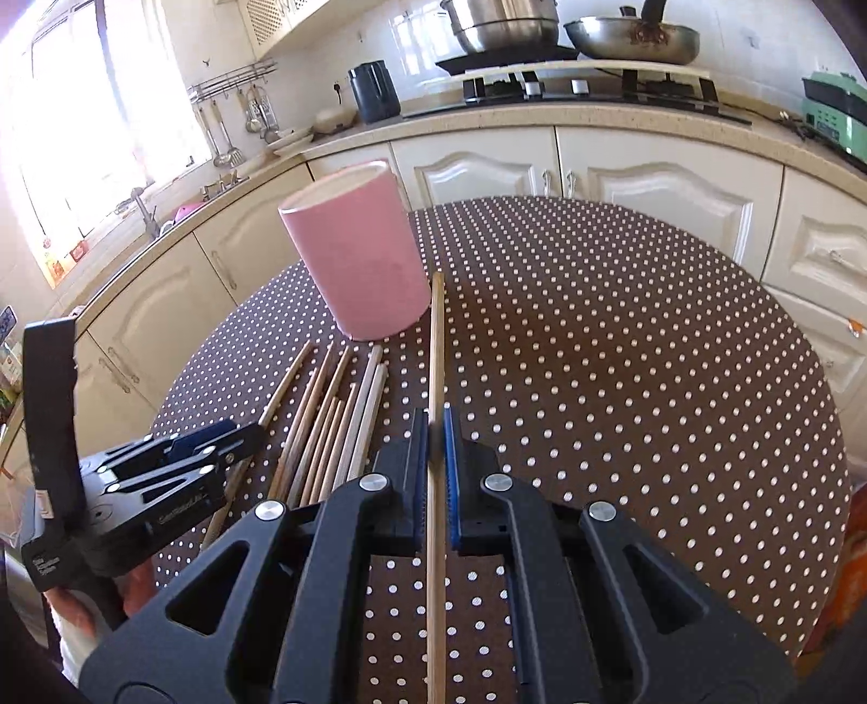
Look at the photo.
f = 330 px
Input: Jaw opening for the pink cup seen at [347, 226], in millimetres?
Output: around 77 millimetres
